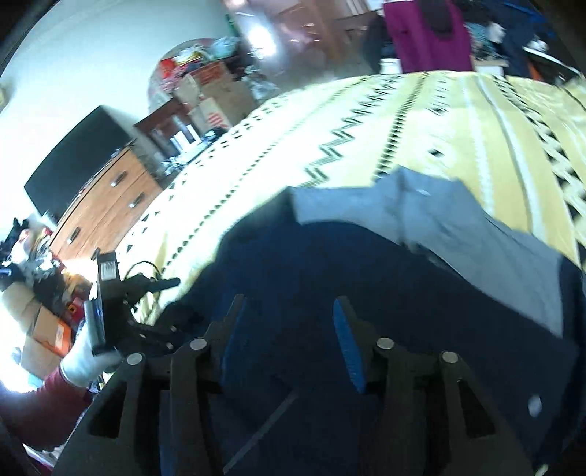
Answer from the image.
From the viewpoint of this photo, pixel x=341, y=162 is 17.5 inches away.
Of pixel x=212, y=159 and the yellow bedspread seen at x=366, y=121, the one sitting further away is pixel x=212, y=159.
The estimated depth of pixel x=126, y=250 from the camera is 24.4 inches.
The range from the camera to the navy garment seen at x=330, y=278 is 10.2 inches.
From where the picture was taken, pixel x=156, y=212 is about 28.6 inches away.
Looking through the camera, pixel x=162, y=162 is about 61.4 inches away.
